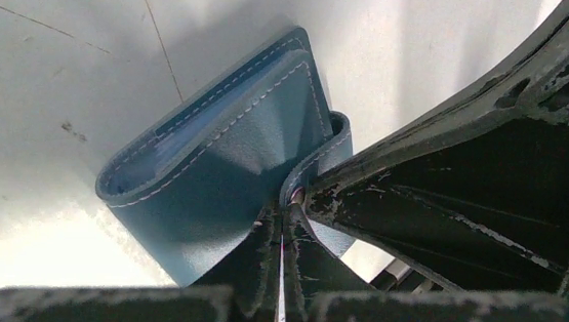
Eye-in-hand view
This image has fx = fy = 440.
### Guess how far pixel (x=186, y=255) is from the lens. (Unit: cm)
It's roughly 13.2cm from the lens.

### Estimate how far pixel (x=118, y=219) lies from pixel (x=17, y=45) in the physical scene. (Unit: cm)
Approximately 5.6cm.

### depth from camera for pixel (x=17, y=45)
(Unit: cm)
It's about 9.3cm away.

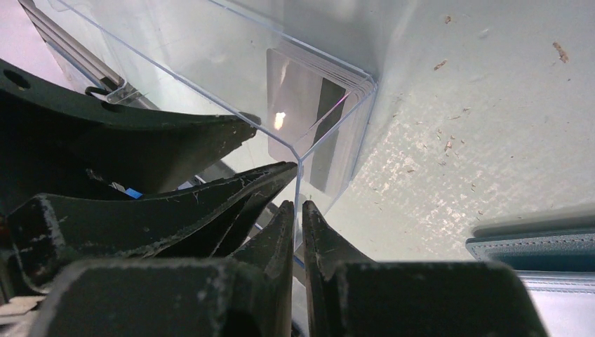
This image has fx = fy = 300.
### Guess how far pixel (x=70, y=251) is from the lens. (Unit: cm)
It's roughly 7.0cm from the lens.

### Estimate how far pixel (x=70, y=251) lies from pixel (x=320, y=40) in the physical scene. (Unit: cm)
Approximately 13.2cm.

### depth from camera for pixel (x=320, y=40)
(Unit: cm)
It's about 15.0cm away.

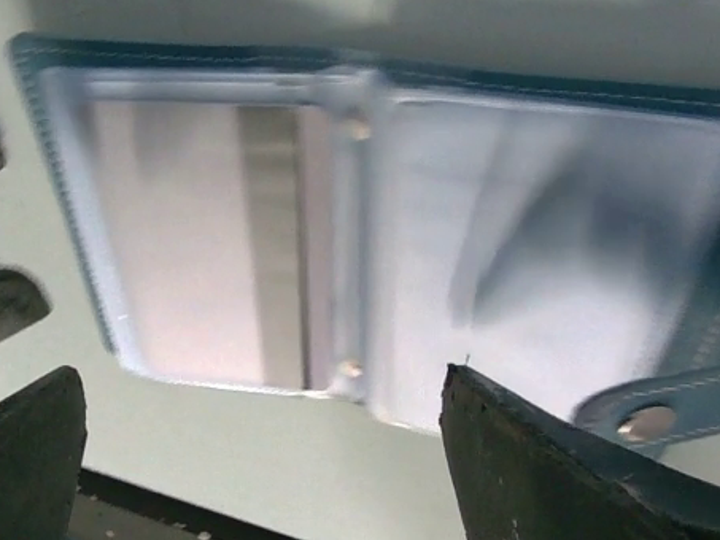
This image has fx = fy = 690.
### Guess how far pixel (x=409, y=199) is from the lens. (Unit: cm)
It's roughly 15.1cm from the lens.

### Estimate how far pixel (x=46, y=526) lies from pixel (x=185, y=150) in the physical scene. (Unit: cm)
Approximately 8.2cm.

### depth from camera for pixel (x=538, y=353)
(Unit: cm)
It's about 16.8cm away.

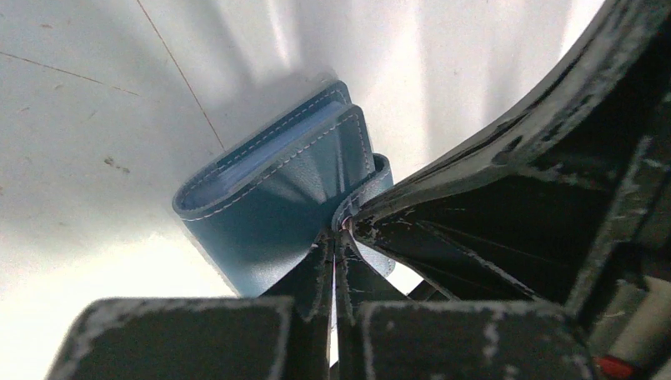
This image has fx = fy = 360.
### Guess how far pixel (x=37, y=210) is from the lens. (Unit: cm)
It's roughly 9.6cm from the lens.

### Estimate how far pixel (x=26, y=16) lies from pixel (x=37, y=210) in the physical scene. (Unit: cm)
Approximately 4.8cm.

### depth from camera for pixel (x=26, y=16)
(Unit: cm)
It's about 8.0cm away.

